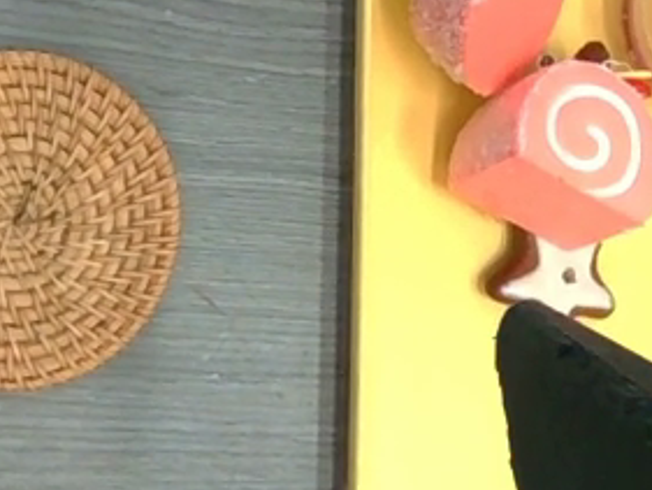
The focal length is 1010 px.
What is the distance between the camera and the point at x=474, y=405? Round it. Don't use digits.
thirty-four centimetres
What is the distance between the camera and the pink roll seen at x=558, y=154? Round it. Don't use digits.
thirty-one centimetres
What is the distance between the camera and the point at x=184, y=49? Round it. Don't use digits.
thirty centimetres
What is the distance between the camera and the coaster seen at x=10, y=219? Round it. Don't use digits.
twenty-eight centimetres
What is the distance between the camera and the point at x=595, y=66? Round it. Don't use digits.
thirty-two centimetres
What is the distance between the camera and the point at x=177, y=305? Round it. Don't use digits.
thirty-one centimetres
Quick one: depth of the point at x=393, y=114? Round it. Don't use digits.
thirty-three centimetres
